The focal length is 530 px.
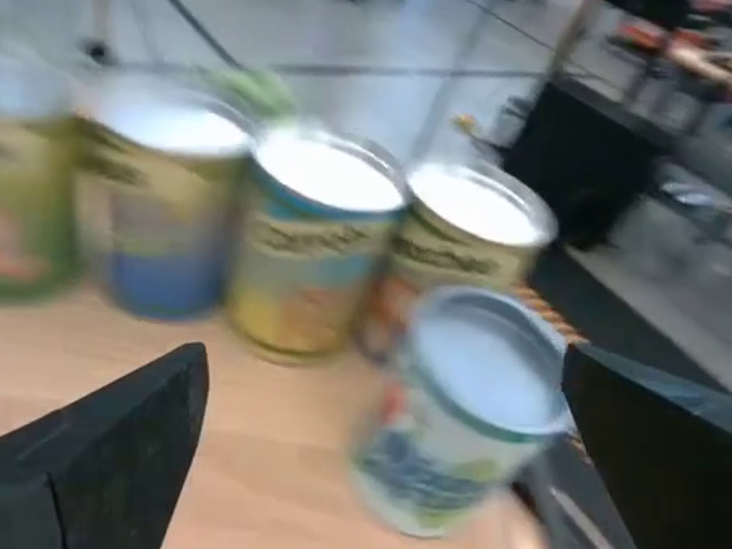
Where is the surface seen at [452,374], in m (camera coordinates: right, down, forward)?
(0.029, 0.034, 0.177)

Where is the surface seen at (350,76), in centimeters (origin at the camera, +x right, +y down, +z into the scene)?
(-9.9, -121.9, 322.4)

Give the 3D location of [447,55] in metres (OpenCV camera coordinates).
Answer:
(0.617, -1.663, 3.998)

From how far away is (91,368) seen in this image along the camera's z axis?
22.5 centimetres

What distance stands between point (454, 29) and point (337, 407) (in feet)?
16.049

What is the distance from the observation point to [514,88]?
3931 millimetres

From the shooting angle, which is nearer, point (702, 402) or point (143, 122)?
point (702, 402)

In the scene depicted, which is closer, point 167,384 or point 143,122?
point 167,384

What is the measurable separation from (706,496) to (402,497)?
14.7 centimetres

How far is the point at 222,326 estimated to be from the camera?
264mm

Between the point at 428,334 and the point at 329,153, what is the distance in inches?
3.81

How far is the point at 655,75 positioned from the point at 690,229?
31.21 inches

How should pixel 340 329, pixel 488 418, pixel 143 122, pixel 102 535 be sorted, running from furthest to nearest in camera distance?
pixel 340 329 > pixel 143 122 > pixel 488 418 > pixel 102 535

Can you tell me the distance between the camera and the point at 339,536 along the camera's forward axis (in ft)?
0.675

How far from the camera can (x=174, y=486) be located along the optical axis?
0.088 meters

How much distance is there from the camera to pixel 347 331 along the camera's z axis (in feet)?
0.856

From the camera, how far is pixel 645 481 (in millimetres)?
85

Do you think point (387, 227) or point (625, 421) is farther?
point (387, 227)

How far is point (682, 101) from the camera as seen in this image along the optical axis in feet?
8.266

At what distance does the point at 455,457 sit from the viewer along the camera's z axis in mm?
180

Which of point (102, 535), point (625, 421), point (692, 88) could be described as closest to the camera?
point (102, 535)

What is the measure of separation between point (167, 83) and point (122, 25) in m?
3.141

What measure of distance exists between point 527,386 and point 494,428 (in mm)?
29
